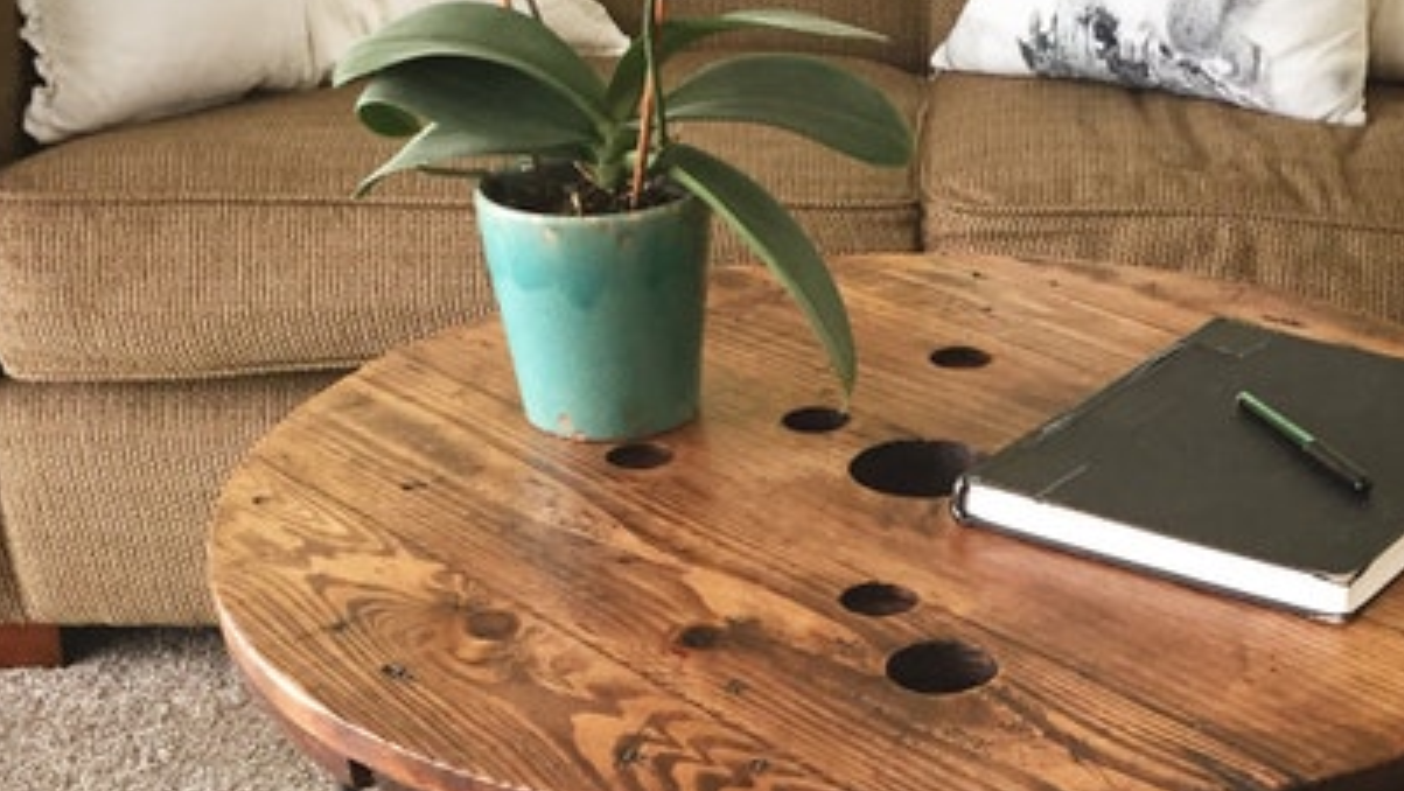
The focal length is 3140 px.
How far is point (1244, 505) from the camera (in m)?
1.638
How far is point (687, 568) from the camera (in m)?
1.655
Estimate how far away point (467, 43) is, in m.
1.684
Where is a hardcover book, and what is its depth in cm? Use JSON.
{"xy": [1269, 467], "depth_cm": 167.7}
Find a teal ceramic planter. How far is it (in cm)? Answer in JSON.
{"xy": [600, 309], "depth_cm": 172.8}
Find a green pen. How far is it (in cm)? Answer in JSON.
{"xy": [1307, 442], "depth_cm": 168.8}
